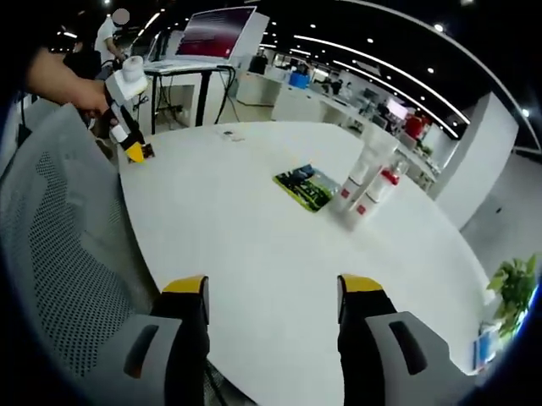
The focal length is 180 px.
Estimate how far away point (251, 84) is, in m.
3.070
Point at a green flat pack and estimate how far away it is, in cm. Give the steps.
Location: (306, 186)
Opposite edges: (290, 171), (328, 201)
Size in the image = √((328 − 290)² + (201 − 171)²) = 48 px
Actual size ≈ 11.3 cm
Depth = focal length × actual size / size in the image = 180 × 11.3 / 48 = 42.4 cm
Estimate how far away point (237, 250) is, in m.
0.231
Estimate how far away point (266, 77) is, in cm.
275.2
